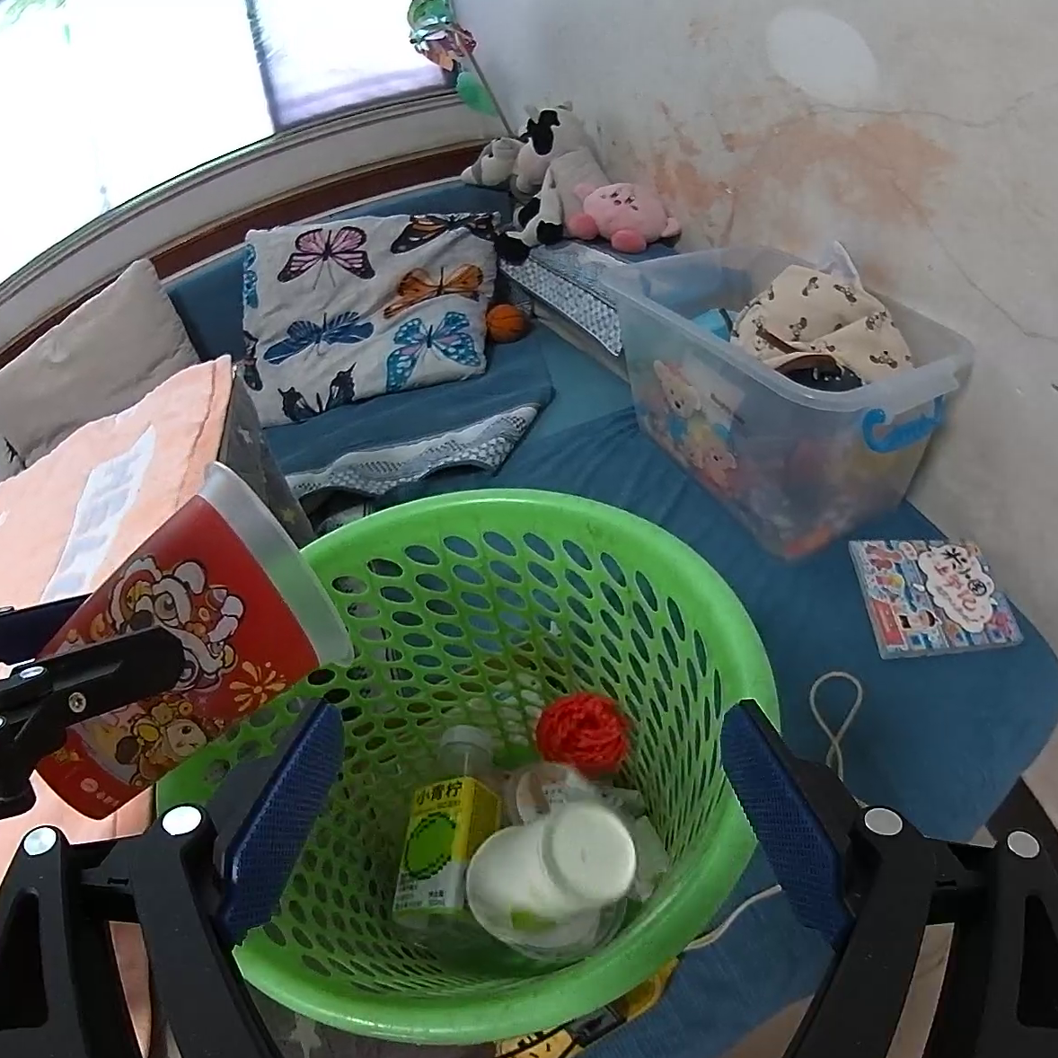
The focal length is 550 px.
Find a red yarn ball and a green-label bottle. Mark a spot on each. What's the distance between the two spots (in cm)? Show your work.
Red yarn ball: pixel (583, 733), depth ~ 32.4 cm
Green-label bottle: pixel (447, 831), depth ~ 30.9 cm
Gap across the image ~ 10.3 cm
Depth gap = 32.4 - 30.9 = 1.5 cm
Distance = sqrt(gap across the image**2 + depth gap**2) = sqrt(10.3**2 + 1.5**2) = 10.4 cm
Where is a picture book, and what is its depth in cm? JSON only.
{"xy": [940, 597], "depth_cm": 52.0}
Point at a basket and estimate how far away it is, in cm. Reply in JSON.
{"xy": [742, 660], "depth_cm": 20.1}
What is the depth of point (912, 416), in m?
0.451
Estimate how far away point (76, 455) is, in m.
0.471
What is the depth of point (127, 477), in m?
0.405
